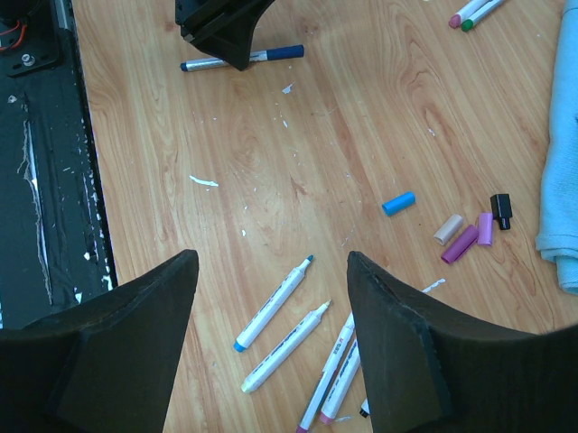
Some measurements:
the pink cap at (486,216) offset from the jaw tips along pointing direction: 128 mm
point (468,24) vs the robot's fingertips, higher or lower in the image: higher
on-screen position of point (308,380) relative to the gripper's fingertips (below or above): below
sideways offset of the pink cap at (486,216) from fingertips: 193 mm right
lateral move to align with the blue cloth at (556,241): 237 mm right
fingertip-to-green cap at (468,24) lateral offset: 204 mm right
